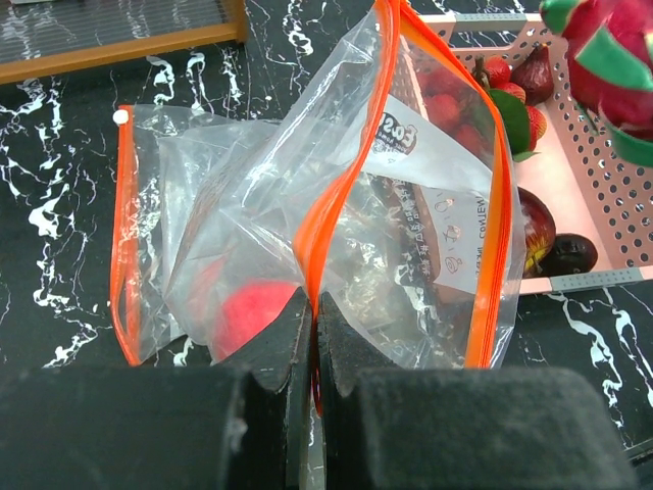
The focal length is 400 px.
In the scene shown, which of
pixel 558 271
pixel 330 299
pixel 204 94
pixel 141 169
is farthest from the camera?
pixel 204 94

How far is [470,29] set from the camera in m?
0.416

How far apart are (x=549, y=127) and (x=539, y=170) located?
6.7cm

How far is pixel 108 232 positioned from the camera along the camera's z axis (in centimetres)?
37.5

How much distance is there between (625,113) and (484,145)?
0.174m

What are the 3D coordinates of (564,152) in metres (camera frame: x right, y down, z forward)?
(0.281, -0.109, 0.452)

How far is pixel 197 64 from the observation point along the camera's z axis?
459 millimetres

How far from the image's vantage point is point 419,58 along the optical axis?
113 millimetres

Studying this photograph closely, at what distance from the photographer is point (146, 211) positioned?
38.4cm

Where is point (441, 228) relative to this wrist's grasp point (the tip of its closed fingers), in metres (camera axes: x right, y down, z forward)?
(0.048, -0.026, 0.002)

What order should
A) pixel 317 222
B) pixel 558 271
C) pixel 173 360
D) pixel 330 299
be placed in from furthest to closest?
pixel 558 271 → pixel 173 360 → pixel 330 299 → pixel 317 222

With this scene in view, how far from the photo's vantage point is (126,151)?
0.400 meters

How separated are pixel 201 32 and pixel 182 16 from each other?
0.063m

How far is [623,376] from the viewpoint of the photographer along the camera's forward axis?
0.366 m

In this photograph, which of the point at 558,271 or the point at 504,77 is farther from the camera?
the point at 504,77

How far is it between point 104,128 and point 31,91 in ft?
0.313

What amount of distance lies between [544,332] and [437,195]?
299 millimetres

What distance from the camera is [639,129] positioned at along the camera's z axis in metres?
0.235

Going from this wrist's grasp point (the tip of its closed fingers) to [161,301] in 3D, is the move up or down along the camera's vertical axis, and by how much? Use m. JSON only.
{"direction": "down", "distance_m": 0.029}

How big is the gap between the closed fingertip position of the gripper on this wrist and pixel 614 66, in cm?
23.2

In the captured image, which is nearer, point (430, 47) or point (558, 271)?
point (430, 47)

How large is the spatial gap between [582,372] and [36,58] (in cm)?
62.6

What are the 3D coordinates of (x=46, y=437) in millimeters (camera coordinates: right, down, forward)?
(-21, 14, 30)

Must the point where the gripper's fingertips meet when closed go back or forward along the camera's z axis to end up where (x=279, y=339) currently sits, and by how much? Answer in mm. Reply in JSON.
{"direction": "back", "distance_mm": 54}

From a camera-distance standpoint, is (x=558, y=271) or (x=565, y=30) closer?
(x=565, y=30)

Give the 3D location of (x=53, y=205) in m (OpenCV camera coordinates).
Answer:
(-0.254, -0.040, 0.379)

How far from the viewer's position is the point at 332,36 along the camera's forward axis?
495mm
